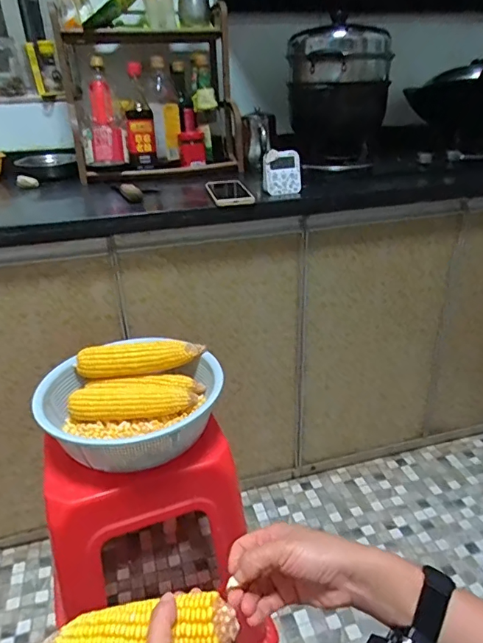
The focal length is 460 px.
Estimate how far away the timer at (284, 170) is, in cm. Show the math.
Edges: (282, 150), (282, 197)
Actual size ≈ 9.6 cm
Size in pixels = 197 − 150 = 47 px
Distance = focal length × actual size ÷ size in pixels = 460 × 9.6 ÷ 47 = 94.0 cm
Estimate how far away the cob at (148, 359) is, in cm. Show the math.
Edges: (76, 364), (205, 349)
Actual size ≈ 22.9 cm
Size in pixels = √((205 − 76)² + (364 − 349)²) = 130 px
Distance = focal length × actual size ÷ size in pixels = 460 × 22.9 ÷ 130 = 81.0 cm
